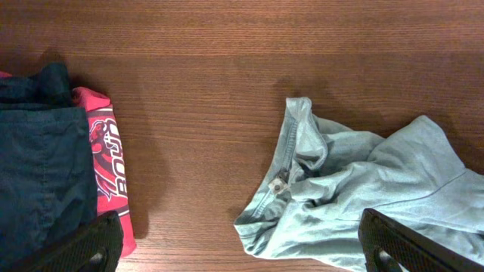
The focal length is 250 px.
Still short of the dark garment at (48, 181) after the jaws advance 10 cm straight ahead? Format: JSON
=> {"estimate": true}
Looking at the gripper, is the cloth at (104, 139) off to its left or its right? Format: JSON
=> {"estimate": "left"}
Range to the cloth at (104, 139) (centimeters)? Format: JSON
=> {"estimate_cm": 28.1}
